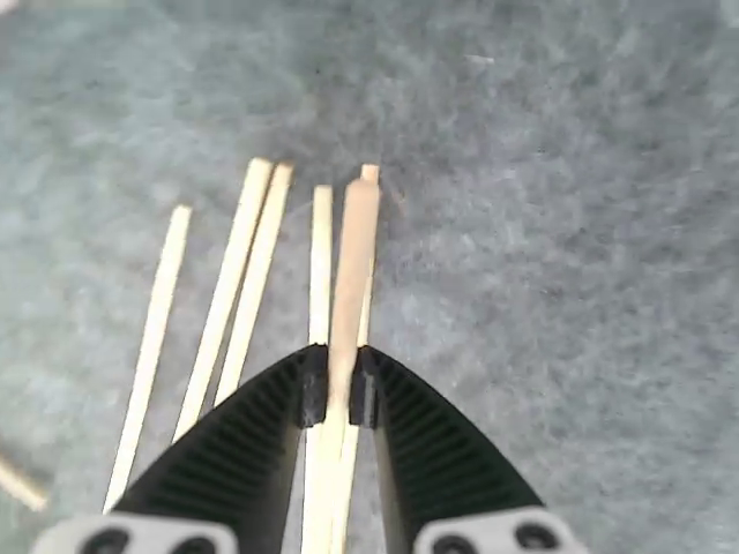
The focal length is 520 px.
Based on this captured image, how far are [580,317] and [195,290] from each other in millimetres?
126

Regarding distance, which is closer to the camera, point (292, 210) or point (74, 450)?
point (292, 210)

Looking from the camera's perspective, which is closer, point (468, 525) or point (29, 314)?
point (468, 525)

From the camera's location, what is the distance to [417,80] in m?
0.14

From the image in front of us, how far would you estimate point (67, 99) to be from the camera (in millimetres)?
151

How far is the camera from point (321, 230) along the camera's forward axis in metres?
0.16

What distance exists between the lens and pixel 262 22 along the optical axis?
5.43 inches

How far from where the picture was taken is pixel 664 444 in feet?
0.61

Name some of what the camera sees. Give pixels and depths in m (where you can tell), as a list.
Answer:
- loose chopsticks [249, 278]: 0.171 m
- gripped chopstick [353, 253]

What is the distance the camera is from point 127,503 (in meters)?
0.08

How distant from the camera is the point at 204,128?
152 millimetres

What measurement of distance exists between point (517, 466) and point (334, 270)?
0.10 m

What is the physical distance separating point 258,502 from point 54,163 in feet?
0.42

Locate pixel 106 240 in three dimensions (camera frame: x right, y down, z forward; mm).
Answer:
(-83, -10, 170)

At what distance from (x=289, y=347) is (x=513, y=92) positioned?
10.8 centimetres

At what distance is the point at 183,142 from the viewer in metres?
0.15

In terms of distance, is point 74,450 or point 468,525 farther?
point 74,450

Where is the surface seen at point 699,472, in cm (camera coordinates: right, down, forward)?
(12.2, 7.3, 19.1)
